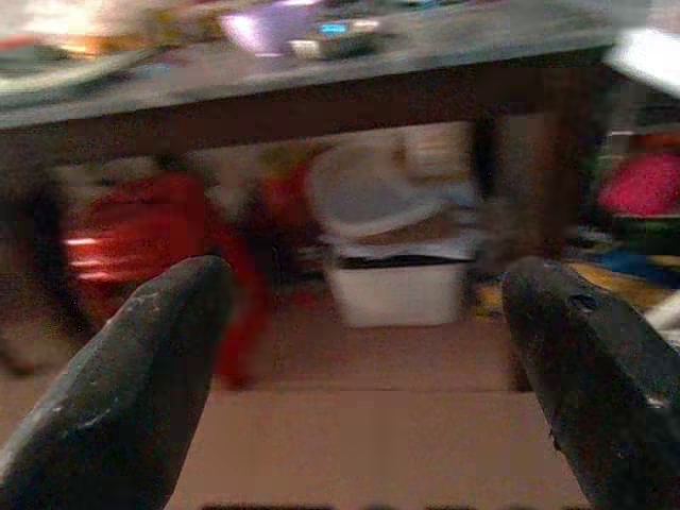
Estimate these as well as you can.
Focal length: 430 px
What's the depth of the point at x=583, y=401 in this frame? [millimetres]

70 millimetres

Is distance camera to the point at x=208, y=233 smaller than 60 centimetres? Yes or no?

No

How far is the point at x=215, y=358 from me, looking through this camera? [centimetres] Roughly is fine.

9 centimetres

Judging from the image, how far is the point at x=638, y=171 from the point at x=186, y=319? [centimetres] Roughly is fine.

109 centimetres

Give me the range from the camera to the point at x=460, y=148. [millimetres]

988 millimetres

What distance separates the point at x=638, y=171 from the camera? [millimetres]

918 millimetres

